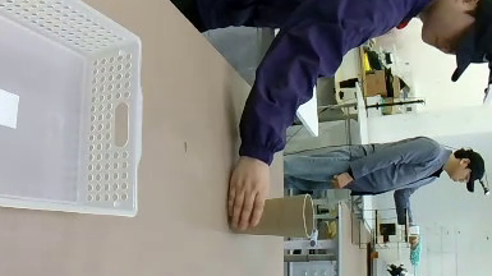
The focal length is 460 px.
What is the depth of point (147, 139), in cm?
66.7
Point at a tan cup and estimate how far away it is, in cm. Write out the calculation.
Position in the image: (289, 216)
Edge pixels: (277, 198), (277, 235)
Span in pixels = 235 - 198 = 37 px
Actual span: about 7.6 cm
Distance from the camera = focal length * actual span / span in pixels = 460 * 7.6 / 37 = 94.5 cm
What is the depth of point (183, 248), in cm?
73.6
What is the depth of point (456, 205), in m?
4.283
